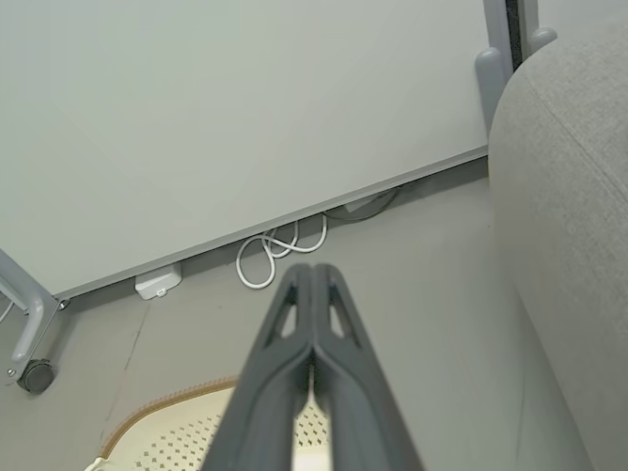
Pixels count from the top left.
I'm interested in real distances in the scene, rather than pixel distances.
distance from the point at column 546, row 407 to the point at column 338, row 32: 22.0 inches.
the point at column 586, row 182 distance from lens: 11.7 inches.
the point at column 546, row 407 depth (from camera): 20.2 inches.
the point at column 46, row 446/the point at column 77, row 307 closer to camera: The point at column 46, row 446.
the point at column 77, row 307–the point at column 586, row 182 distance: 41.4 inches.
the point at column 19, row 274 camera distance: 35.9 inches.
